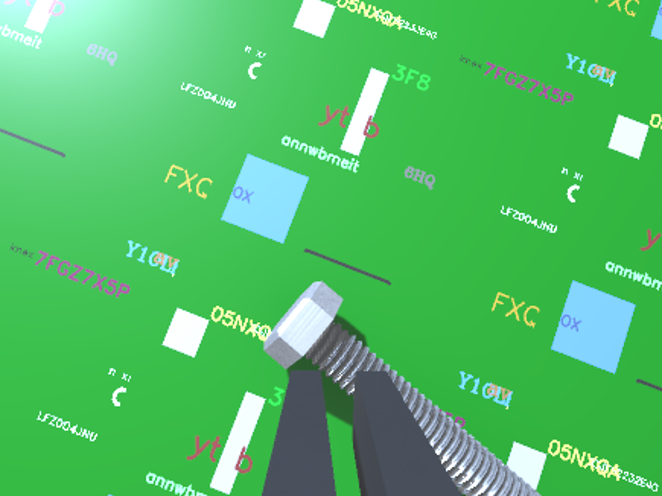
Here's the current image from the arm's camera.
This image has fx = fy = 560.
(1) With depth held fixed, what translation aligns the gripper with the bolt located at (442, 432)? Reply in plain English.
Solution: It needs 0.051 m right and 0.081 m down.
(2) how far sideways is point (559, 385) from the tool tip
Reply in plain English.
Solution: Approximately 0.108 m right.
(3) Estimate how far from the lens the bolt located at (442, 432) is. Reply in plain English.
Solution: Around 0.213 m.
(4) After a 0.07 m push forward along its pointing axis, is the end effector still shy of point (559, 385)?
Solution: Yes.
